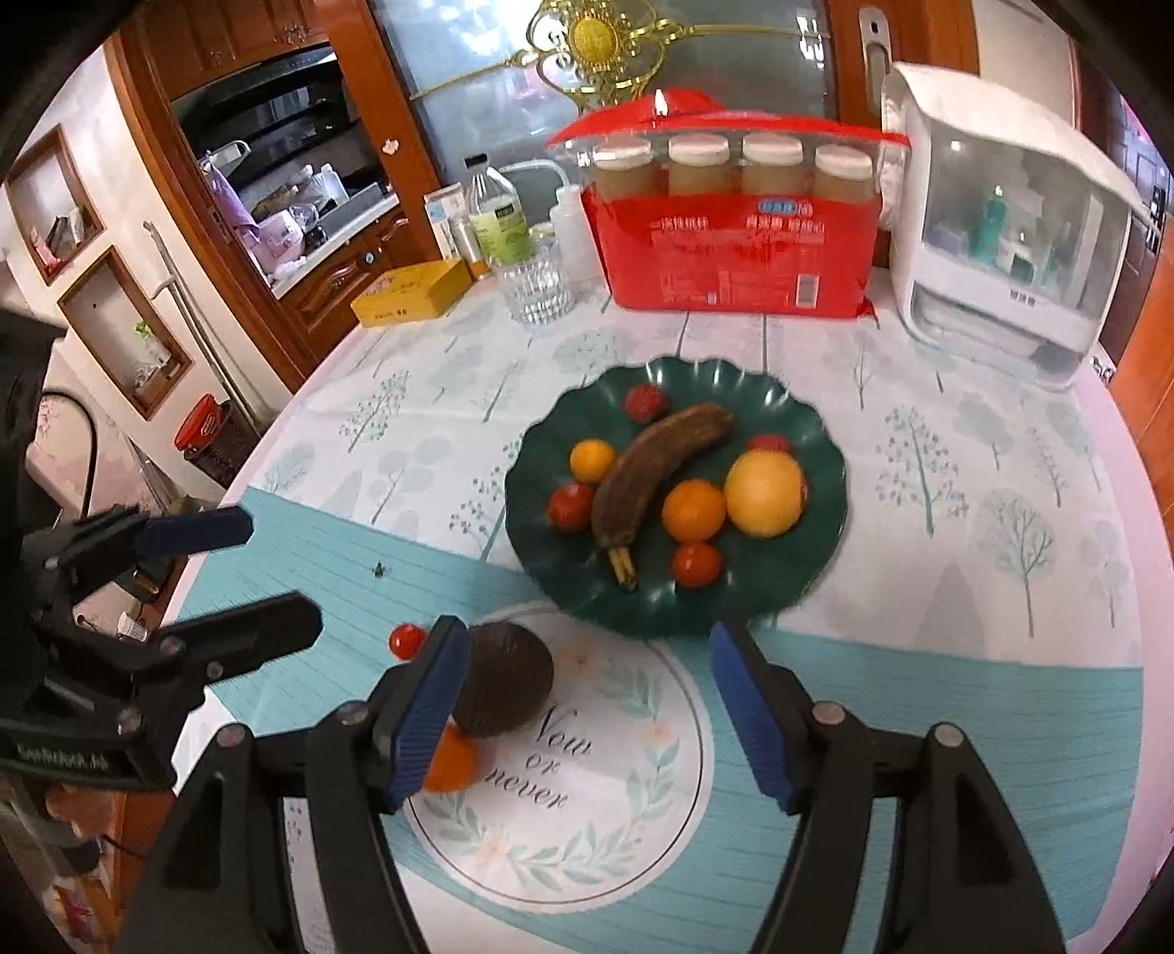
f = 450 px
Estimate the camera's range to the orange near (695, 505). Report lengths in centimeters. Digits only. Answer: 26.9
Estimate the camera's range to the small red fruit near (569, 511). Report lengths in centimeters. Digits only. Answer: 29.9
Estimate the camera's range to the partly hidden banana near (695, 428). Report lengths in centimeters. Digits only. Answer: 30.4
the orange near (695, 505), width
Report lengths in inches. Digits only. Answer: 1.6
